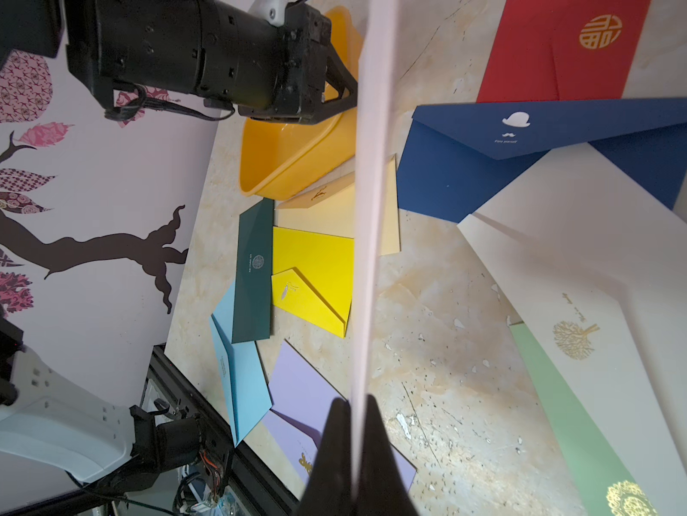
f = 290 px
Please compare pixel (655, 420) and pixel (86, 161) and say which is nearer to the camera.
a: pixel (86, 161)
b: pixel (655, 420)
b: pixel (655, 420)
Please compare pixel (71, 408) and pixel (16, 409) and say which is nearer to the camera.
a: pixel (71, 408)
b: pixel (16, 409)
b: pixel (16, 409)
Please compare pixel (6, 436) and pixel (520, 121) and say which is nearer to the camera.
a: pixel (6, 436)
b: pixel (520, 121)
b: pixel (520, 121)
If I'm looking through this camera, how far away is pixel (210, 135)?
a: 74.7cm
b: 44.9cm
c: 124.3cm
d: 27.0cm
a: 74.7cm
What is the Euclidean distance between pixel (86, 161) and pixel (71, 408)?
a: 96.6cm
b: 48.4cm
b: 48.4cm
